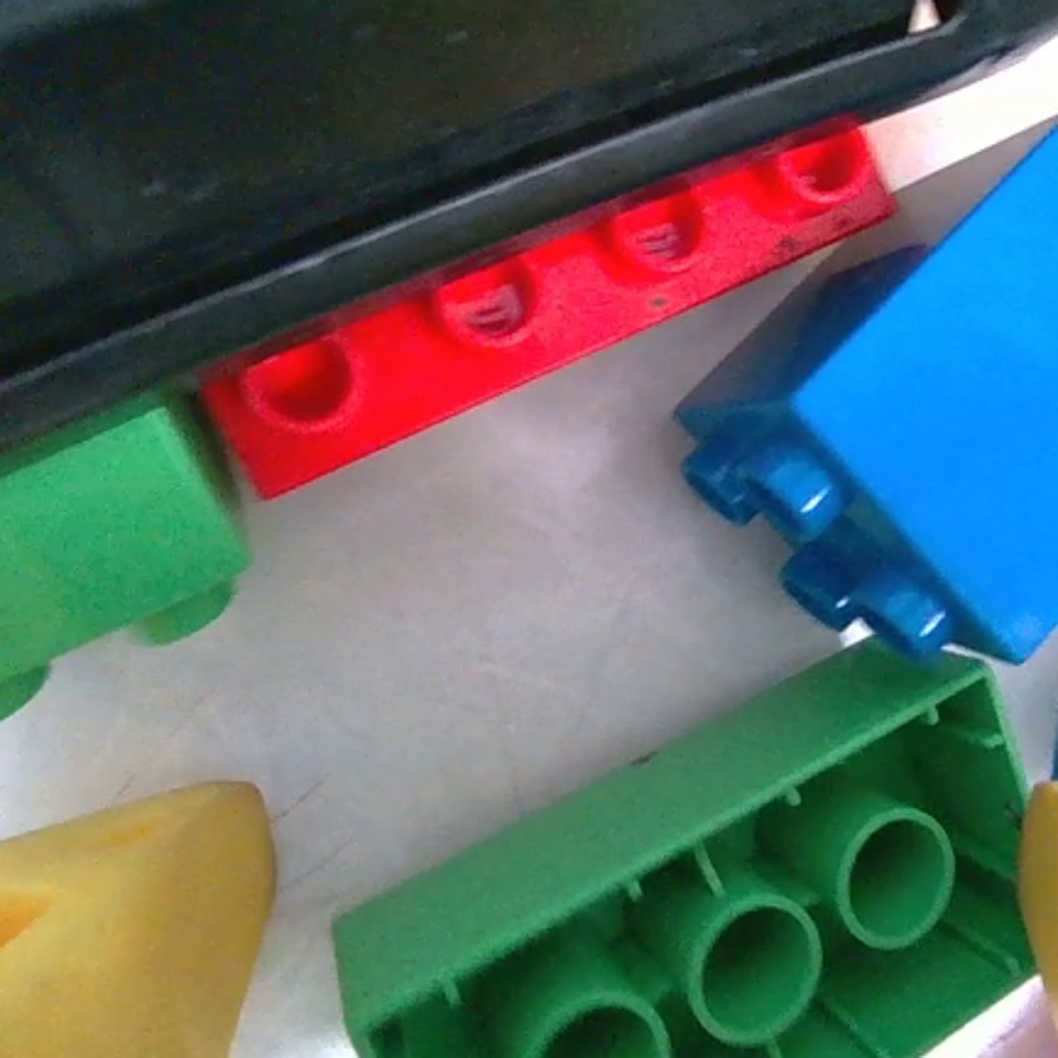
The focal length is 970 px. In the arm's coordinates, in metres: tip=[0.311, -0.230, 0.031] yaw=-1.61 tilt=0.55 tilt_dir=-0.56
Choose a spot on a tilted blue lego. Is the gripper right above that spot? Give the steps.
Tilted blue lego: at (995, 410)
Spot straight below the gripper: (645, 837)
Error right in the picture ≈ 0.024 m
Error up in the picture ≈ 0.040 m
Picture right, in the arm's axes = (cos(yaw), sin(yaw)) = (cos(-1.61), sin(-1.61)) = (-0.039, -0.999)
Picture up, in the arm's axes = (-sin(yaw), cos(yaw)) = (0.999, -0.039)
Move = error right · picture right + error up · picture up = 0.024 · (-0.039, -0.999) + 0.040 · (0.999, -0.039) = (0.039, -0.026) m
New position = tip + move = (0.311, -0.230) + (0.039, -0.026) = (0.350, -0.256) m
Length of the move = √(0.039² + (-0.026)²) = 0.047 m
Lined up (within 0.02 m)? 0.047 ≥ 0.02, so no
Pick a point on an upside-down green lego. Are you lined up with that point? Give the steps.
Upside-down green lego: at (701, 912)
Spot straight below the gripper: (645, 837)
Error right in the picture ≈ 0.003 m
Error up in the picture ≈ -0.005 m
Picture right, in the arm's axes = (cos(yaw), sin(yaw)) = (cos(-1.61), sin(-1.61)) = (-0.039, -0.999)
Picture up, in the arm's axes = (-sin(yaw), cos(yaw)) = (0.999, -0.039)
Move = error right · picture right + error up · picture up = 0.003 · (-0.039, -0.999) + (-0.005) · (0.999, -0.039) = (-0.005, -0.003) m
New position = tip + move = (0.311, -0.230) + (-0.005, -0.003) = (0.306, -0.233) m
Length of the move = √((-0.005)² + (-0.003)²) = 0.006 m
Lined up (within 0.02 m)? 0.006 < 0.02, so yes
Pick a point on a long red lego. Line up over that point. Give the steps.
Long red lego: at (554, 312)
Spot straight below the gripper: (645, 837)
Error right in the picture ≈ -0.011 m
Error up in the picture ≈ 0.049 m
Picture right, in the arm's axes = (cos(yaw), sin(yaw)) = (cos(-1.61), sin(-1.61)) = (-0.039, -0.999)
Picture up, in the arm's axes = (-sin(yaw), cos(yaw)) = (0.999, -0.039)
Move = error right · picture right + error up · picture up = -0.011 · (-0.039, -0.999) + 0.049 · (0.999, -0.039) = (0.049, 0.009) m
New position = tip + move = (0.311, -0.230) + (0.049, 0.009) = (0.360, -0.221) m
Length of the move = √(0.049² + 0.009²) = 0.050 m
Lined up already (within 0.02 m)? 0.050 ≥ 0.02, so no
